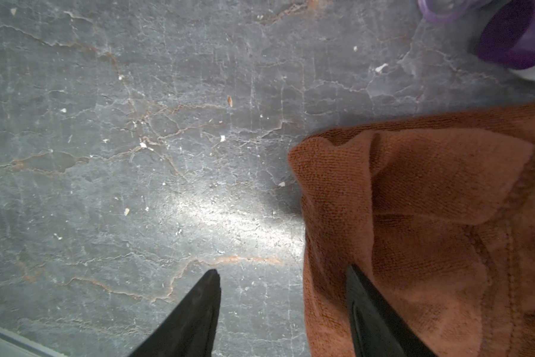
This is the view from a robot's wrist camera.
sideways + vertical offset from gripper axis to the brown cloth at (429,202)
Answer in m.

0.070 m to the right, 0.034 m up

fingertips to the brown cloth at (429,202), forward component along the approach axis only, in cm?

about 1.8 cm

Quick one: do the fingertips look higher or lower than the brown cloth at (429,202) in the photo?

lower

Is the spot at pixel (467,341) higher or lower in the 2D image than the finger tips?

lower

